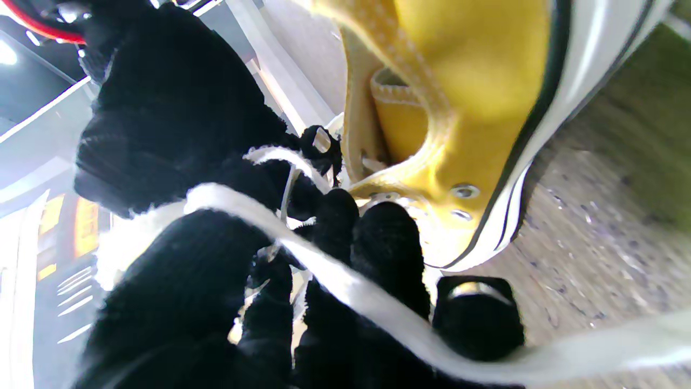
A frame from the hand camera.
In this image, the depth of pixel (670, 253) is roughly 90 mm.
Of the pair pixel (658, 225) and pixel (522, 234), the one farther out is pixel (522, 234).
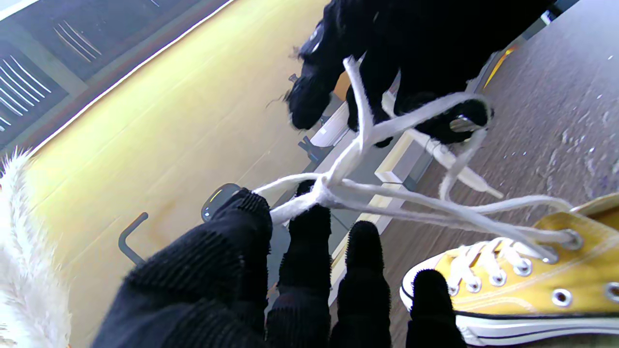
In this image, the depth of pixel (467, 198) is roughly 357 mm.
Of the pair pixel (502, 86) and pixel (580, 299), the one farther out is pixel (502, 86).
